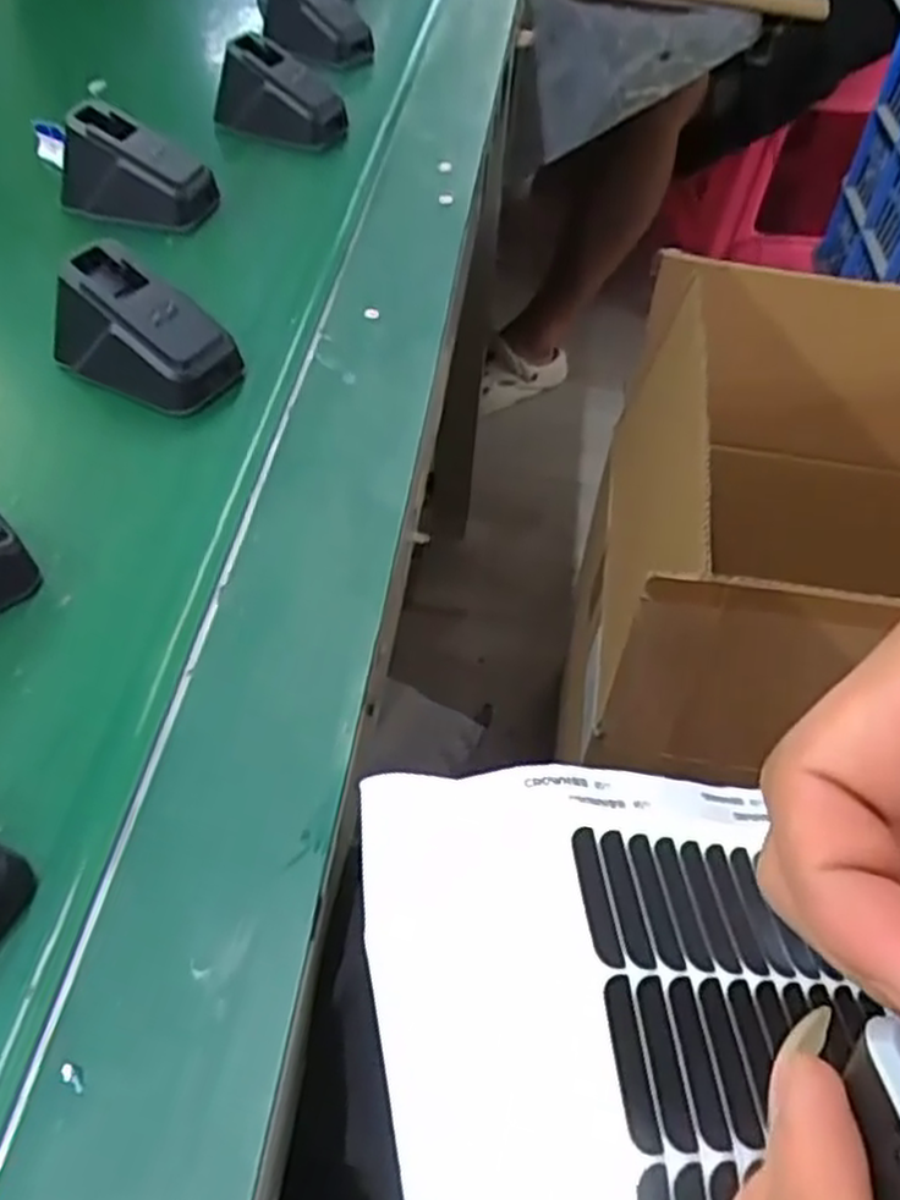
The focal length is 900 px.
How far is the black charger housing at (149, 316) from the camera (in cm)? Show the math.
Edges: (63, 263), (231, 390)
Actual size ≈ 8.1 cm
Apparent size = √((231 - 63)² + (390 - 263)²) = 211 px
Distance from the camera = focal length · actual size / apparent size = 900 · 8.1 / 211 = 34.5 cm
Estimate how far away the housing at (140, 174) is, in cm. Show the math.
Edges: (61, 193), (219, 193)
Actual size ≈ 7.6 cm
Apparent size = 219 - 61 = 158 px
Distance from the camera = focal length · actual size / apparent size = 900 · 7.6 / 158 = 43.3 cm
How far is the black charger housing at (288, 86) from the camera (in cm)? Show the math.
Edges: (218, 83), (348, 119)
Actual size ≈ 7.5 cm
Apparent size = √((348 - 218)² + (119 - 83)²) = 135 px
Distance from the camera = focal length · actual size / apparent size = 900 · 7.5 / 135 = 50.0 cm
